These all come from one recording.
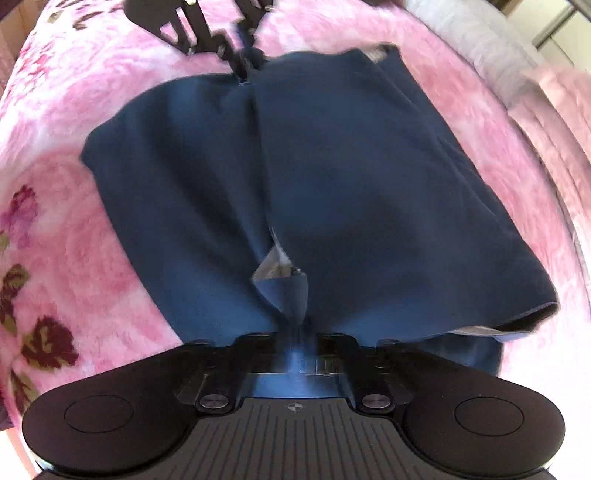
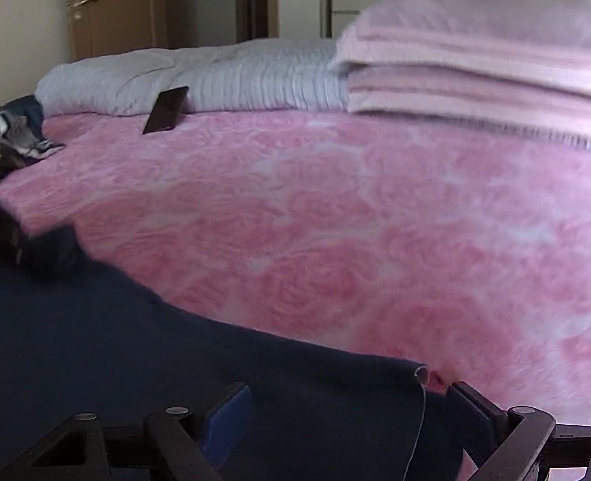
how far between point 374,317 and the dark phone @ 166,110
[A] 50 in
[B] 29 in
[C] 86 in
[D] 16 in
[B] 29 in
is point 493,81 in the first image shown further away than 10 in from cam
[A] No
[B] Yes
[B] Yes
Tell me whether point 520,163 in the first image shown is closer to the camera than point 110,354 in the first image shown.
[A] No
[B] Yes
[A] No
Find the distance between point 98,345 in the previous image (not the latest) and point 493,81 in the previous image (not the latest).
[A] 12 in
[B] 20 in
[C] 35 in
[C] 35 in
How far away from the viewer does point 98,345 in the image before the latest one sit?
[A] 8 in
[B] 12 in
[A] 8 in
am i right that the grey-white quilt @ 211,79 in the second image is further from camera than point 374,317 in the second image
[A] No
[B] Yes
[B] Yes
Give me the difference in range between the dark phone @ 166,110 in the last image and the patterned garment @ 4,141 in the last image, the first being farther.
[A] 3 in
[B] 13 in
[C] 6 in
[C] 6 in
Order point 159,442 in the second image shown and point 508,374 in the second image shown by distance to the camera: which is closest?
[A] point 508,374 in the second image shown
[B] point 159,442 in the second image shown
[B] point 159,442 in the second image shown
